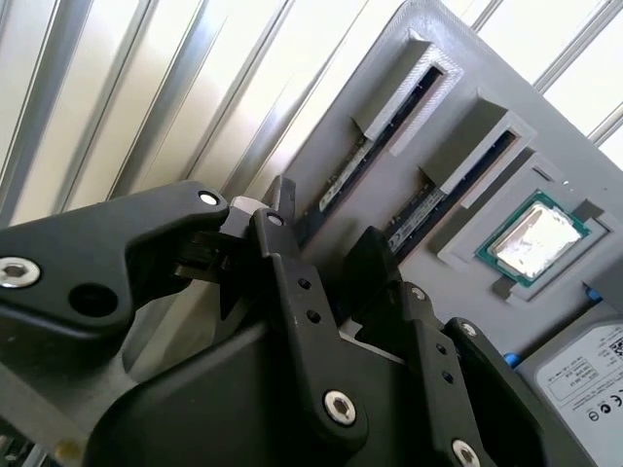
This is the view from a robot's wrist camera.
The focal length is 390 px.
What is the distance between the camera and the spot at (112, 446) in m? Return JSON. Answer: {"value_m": 0.049}
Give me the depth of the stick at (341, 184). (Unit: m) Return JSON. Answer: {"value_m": 0.147}
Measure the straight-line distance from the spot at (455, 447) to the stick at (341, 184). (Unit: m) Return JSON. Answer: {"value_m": 0.100}
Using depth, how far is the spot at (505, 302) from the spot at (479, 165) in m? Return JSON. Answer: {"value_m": 0.092}
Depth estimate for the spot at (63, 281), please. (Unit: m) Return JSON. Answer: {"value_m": 0.061}
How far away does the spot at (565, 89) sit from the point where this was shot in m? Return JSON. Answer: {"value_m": 0.155}
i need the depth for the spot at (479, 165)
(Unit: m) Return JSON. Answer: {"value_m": 0.140}
